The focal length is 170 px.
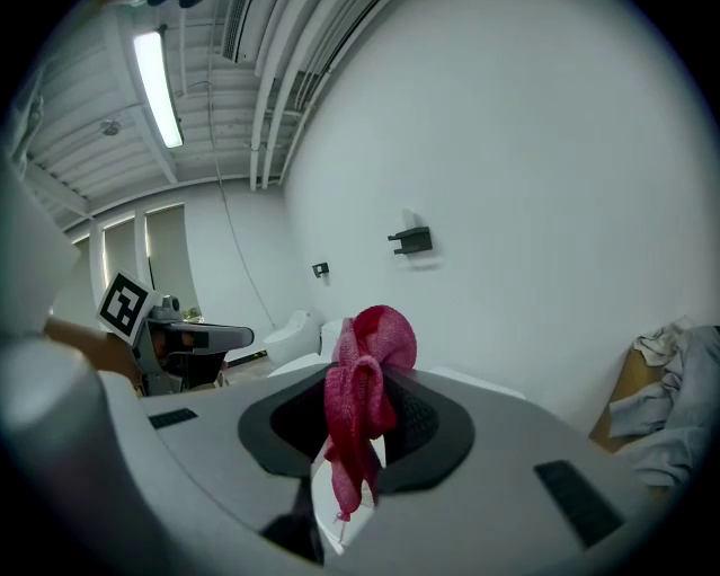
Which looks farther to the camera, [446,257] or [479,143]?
[446,257]

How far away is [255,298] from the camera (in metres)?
2.26

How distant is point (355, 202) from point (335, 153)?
0.46 meters

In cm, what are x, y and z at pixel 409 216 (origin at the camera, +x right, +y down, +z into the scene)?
(20.9, -29.8, 67.1)

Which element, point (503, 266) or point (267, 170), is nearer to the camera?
point (503, 266)

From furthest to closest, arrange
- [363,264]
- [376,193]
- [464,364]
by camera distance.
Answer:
1. [363,264]
2. [376,193]
3. [464,364]

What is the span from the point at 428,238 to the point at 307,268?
1.80m

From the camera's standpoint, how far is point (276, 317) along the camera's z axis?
7.936 ft

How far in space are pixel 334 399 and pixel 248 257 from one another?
8.888ft

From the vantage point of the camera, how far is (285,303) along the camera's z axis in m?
2.48

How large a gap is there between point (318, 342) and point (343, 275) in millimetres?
1035

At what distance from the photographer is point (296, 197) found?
6.205 feet

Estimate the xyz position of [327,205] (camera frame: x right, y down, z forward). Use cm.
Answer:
(-27.2, -68.3, 132.2)

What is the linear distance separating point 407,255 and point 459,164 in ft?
1.48

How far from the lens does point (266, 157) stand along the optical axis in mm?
1548

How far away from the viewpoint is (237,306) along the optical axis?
2137 mm

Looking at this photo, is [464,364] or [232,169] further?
[232,169]

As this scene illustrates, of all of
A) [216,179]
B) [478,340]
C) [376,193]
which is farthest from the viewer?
[216,179]

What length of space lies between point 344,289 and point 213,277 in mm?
1994

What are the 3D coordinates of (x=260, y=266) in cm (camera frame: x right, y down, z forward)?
(-145.5, -31.0, 229.3)

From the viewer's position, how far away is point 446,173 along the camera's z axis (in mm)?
524

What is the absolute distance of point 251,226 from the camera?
7.223ft

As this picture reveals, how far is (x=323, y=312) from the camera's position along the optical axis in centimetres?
204.7
